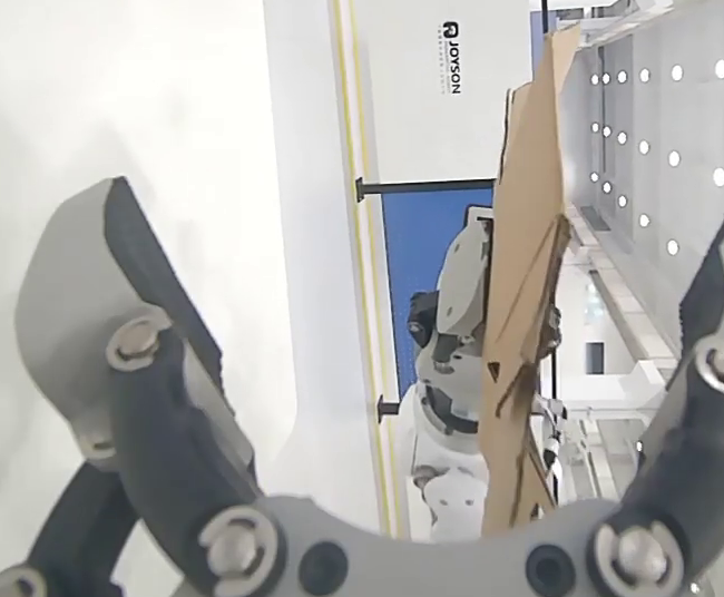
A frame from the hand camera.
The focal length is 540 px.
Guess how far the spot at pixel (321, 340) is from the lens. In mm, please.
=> approximately 2636 mm
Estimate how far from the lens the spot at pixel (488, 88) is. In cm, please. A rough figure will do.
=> approximately 279 cm
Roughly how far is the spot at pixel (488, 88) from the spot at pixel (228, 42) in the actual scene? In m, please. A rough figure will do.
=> approximately 2.59 m
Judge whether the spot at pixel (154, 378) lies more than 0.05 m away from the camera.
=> yes
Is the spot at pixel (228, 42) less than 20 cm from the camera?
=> no
